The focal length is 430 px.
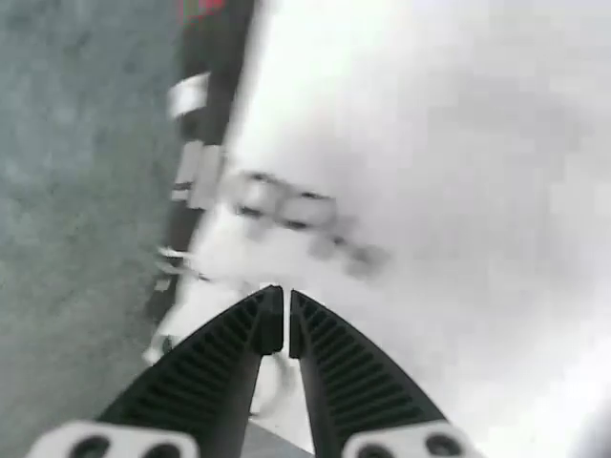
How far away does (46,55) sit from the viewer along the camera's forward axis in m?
0.172

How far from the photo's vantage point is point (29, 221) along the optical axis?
197 millimetres

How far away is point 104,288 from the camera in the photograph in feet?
0.693

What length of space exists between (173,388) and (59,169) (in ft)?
0.471

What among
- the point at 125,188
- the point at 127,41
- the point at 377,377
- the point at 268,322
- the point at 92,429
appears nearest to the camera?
the point at 92,429

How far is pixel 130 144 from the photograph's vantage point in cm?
18.7

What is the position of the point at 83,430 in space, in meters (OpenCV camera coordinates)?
(-0.038, 0.033, 0.071)

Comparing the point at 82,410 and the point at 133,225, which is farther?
the point at 82,410

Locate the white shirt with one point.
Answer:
[430, 143]

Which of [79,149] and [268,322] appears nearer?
[268,322]

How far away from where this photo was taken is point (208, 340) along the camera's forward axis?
0.105m

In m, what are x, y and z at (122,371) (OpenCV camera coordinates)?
(-0.101, 0.075, 0.228)

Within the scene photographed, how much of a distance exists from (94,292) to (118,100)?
0.308ft

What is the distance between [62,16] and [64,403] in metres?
0.192

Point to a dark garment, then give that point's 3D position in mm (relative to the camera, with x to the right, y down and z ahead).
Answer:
[215,77], at (-29, -45, 127)

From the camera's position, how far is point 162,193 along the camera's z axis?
19.6 cm

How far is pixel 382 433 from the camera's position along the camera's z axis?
0.075m

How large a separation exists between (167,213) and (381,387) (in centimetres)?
14.2

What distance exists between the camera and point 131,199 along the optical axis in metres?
0.196
